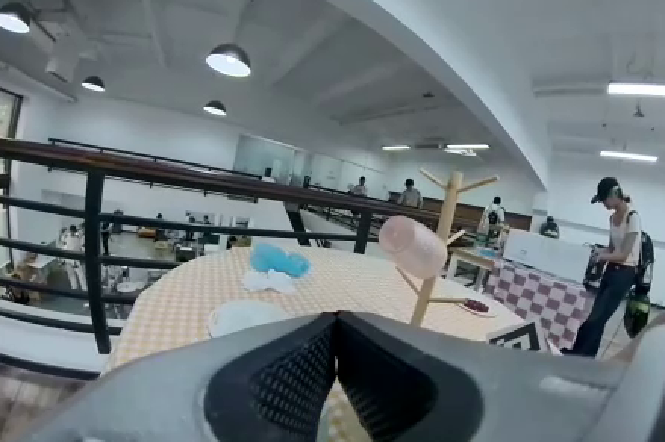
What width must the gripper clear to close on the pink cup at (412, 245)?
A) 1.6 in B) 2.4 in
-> B
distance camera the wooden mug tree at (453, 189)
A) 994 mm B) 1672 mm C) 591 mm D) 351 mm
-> D
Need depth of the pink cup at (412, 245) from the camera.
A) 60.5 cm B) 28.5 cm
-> B
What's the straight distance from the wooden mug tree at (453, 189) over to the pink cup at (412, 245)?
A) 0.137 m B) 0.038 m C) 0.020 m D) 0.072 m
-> A
